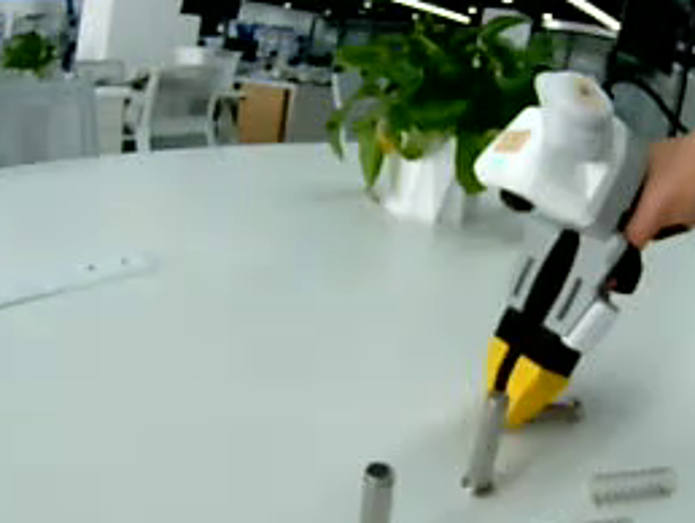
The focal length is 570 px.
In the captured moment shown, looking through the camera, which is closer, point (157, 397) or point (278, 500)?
point (278, 500)

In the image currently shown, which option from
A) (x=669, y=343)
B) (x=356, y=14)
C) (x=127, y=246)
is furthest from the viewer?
(x=356, y=14)

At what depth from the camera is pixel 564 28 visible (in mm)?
5494

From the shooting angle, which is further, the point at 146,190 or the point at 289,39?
the point at 289,39

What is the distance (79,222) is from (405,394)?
490mm

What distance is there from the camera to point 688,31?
1.835m

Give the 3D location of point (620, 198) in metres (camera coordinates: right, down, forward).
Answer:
(0.144, -0.037, 0.280)

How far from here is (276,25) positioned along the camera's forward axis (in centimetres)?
614.4

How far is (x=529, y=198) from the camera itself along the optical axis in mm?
287

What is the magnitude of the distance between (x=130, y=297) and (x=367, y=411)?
0.793ft

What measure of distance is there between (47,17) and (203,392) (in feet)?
23.709

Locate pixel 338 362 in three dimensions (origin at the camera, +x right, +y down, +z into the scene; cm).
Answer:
(-0.7, 7.1, 40.2)

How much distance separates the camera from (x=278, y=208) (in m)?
0.786

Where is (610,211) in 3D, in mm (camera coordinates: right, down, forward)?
(138, -29, 280)

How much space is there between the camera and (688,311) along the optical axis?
23.15 inches

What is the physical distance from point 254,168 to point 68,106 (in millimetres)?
426

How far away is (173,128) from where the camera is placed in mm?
3089

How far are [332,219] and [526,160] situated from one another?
0.490m

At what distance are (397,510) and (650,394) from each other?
9.78 inches

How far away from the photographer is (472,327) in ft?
1.580

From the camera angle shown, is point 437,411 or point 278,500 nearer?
point 278,500

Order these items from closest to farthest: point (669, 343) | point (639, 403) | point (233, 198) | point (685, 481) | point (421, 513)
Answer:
1. point (421, 513)
2. point (685, 481)
3. point (639, 403)
4. point (669, 343)
5. point (233, 198)

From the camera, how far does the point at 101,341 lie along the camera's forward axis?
0.397 m
